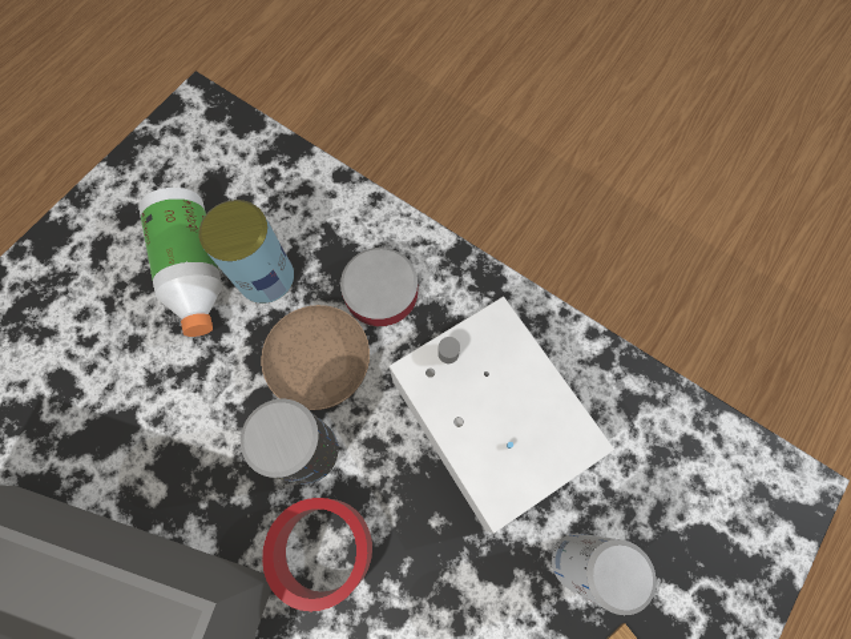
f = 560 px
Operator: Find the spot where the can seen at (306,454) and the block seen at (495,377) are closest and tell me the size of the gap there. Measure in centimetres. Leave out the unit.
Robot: 8.1
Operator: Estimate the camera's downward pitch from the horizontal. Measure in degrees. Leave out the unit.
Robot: 71
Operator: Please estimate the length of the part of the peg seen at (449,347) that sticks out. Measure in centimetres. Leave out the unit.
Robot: 2.2
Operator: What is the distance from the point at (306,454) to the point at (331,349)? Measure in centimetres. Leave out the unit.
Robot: 16.8
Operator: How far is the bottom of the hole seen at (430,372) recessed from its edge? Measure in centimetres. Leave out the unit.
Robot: 1.1
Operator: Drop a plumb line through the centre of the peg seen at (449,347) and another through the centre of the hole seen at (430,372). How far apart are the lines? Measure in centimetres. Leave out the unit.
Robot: 2.6
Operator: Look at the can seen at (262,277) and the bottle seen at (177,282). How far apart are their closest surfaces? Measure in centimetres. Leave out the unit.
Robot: 1.0
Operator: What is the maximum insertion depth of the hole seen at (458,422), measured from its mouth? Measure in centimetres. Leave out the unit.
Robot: 0.6
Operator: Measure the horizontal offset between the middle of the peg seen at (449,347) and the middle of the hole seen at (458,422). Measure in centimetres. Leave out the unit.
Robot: 6.7
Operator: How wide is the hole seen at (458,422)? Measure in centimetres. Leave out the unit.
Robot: 1.0
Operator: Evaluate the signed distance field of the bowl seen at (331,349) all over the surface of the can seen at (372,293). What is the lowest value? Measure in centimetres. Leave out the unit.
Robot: 0.6
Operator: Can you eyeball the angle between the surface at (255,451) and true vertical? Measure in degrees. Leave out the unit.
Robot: 89
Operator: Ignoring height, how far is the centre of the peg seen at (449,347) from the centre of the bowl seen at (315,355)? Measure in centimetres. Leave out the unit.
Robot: 13.9
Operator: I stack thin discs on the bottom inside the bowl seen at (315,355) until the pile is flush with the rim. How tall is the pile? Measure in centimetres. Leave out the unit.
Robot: 2.3
